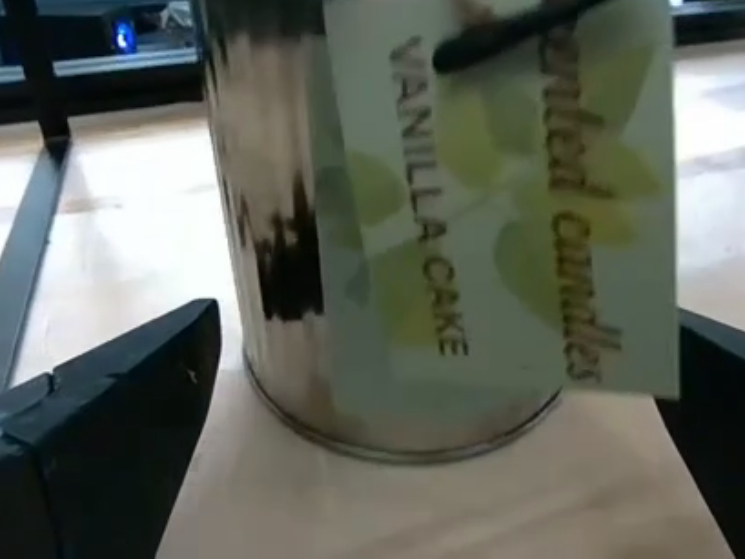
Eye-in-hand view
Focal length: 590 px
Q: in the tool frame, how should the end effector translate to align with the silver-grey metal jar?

left: 2.7 cm / up: 4.9 cm

